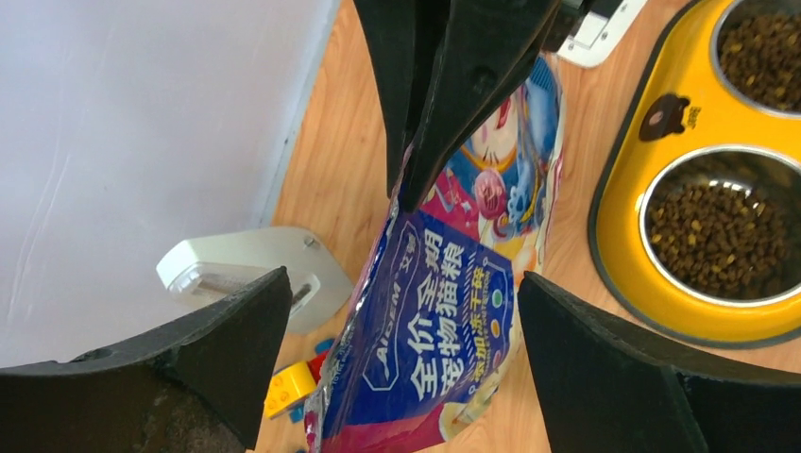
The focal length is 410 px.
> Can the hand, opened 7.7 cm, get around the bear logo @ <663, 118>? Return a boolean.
true
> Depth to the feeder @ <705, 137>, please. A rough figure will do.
~36 cm
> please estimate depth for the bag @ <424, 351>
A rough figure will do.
~20 cm
